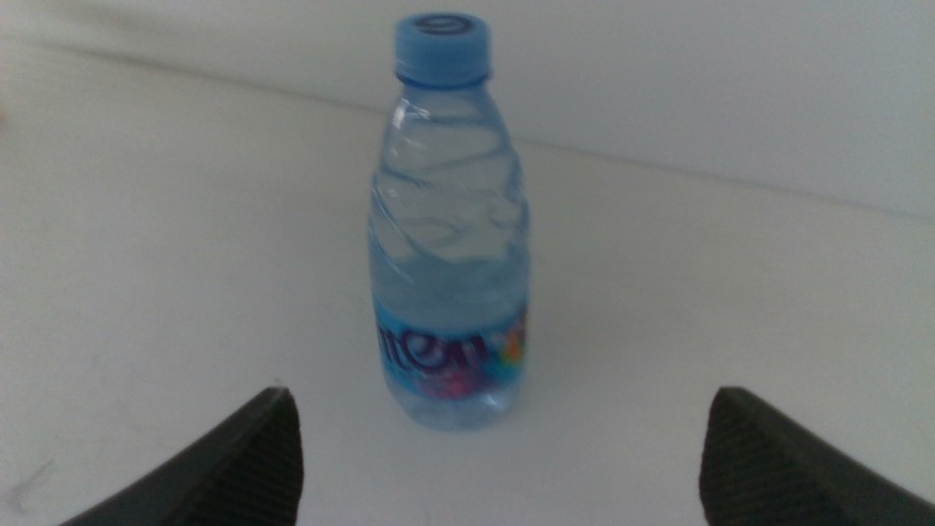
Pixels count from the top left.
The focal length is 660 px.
What is the two-direction offset between the gripper axis and the bottle near (449, 233) (centimeters)? -> Left by 1.3 cm / up by 0.1 cm
Would the gripper still be short of the bottle near (449, 233) after advancing 20 cm in the direction it points? (yes/no) -> No
